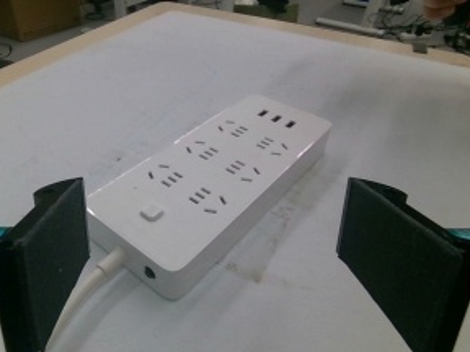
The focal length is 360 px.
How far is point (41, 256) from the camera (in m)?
0.075
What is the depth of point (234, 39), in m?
0.552
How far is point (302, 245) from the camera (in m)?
0.248
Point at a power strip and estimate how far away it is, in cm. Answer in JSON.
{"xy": [178, 207], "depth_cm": 23.2}
